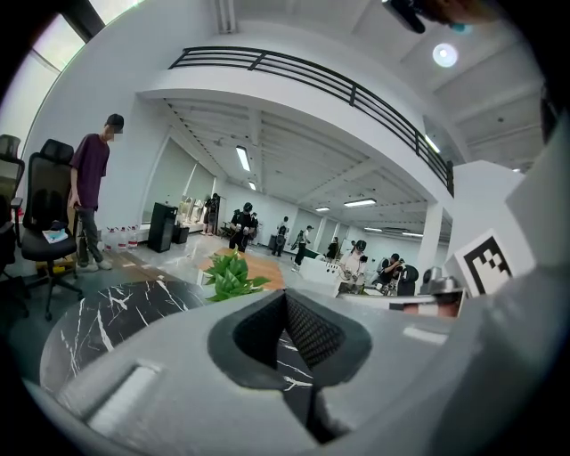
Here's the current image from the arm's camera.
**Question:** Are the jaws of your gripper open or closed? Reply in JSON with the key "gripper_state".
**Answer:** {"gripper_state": "open"}

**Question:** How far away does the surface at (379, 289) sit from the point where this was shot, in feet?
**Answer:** 6.5

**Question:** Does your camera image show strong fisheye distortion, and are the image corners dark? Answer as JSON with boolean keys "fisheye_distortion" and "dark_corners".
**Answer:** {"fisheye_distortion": true, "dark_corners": true}

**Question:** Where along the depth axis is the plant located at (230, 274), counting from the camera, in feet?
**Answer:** 1.3

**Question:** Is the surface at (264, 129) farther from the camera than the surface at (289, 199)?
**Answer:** no

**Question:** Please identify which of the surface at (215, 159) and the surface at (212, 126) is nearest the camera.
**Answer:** surface at (212, 126)

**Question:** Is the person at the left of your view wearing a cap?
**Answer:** Yes, a dark cap.

